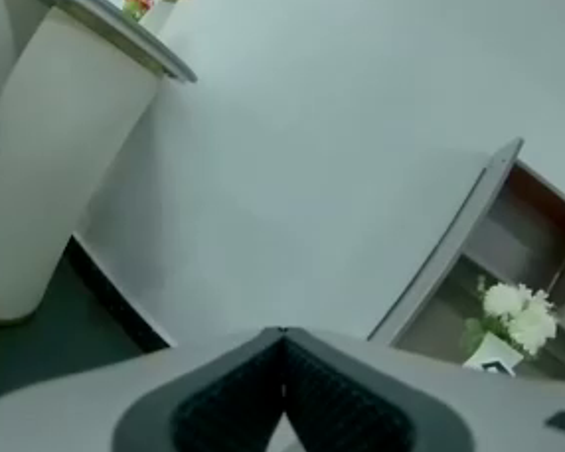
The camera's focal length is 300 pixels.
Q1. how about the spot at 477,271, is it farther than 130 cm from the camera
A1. No

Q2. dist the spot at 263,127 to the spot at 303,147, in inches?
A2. About 4.8 in

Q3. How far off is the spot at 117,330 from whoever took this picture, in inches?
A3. About 32.7 in

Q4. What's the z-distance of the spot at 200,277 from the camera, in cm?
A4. About 79.7 cm

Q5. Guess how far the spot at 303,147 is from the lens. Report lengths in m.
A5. About 0.730 m

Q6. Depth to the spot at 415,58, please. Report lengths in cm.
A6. About 65.7 cm

